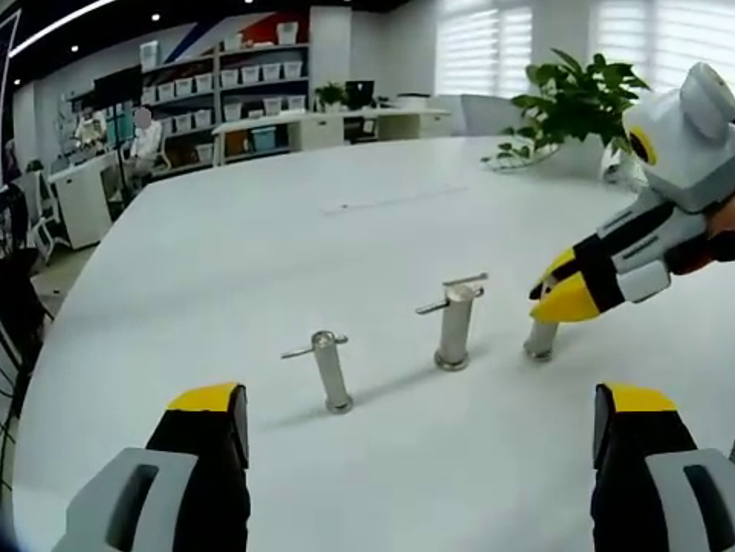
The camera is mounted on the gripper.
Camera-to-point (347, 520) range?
Seen from the camera, point (347, 520) lies at a depth of 139 millimetres.

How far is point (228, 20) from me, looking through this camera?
Point (228, 20) is at a depth of 3662 millimetres.

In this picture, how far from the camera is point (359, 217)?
Along the camera's viewing axis, point (359, 217) is 492 millimetres out.

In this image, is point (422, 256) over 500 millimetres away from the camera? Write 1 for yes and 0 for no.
0

